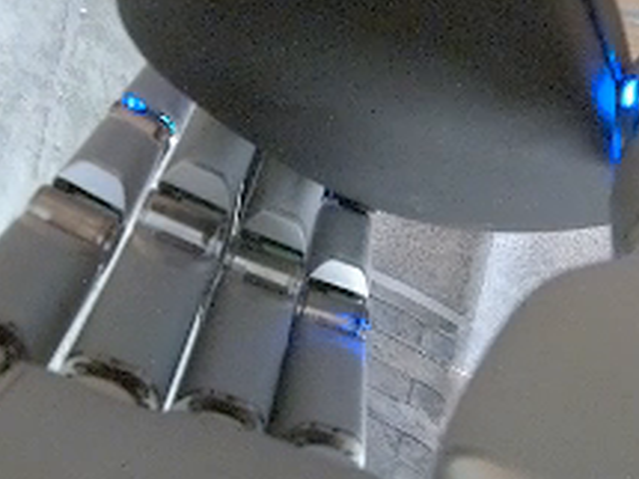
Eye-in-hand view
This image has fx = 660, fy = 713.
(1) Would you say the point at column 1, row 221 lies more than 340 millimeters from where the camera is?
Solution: yes
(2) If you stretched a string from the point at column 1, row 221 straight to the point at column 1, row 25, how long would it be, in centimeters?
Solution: ~12.6 centimeters
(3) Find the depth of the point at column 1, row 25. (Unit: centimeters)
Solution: ~44.3 centimeters
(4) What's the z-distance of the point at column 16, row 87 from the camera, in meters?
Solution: ~0.467 meters
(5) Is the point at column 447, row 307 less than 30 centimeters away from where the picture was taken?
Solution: no
